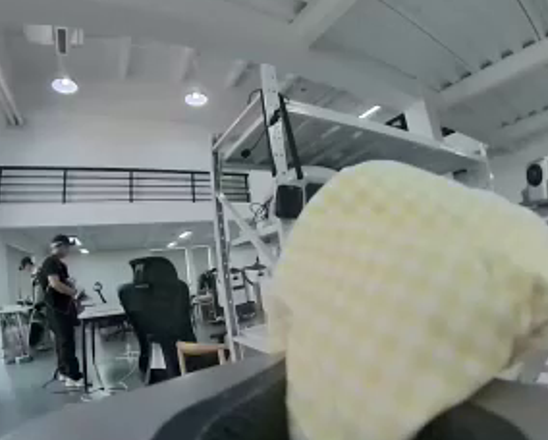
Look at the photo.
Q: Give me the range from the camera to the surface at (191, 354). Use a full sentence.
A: The distance from the camera to the surface at (191, 354) is 145.0 cm.
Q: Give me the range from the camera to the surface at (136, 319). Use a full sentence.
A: The distance from the camera to the surface at (136, 319) is 175.1 cm.
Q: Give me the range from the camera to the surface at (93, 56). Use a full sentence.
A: The distance from the camera to the surface at (93, 56) is 574.5 cm.
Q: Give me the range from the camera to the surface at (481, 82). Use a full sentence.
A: The distance from the camera to the surface at (481, 82) is 230.3 cm.
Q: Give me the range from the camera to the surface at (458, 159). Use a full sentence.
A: The distance from the camera to the surface at (458, 159) is 170.8 cm.
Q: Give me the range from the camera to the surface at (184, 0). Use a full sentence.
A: The distance from the camera to the surface at (184, 0) is 140.0 cm.
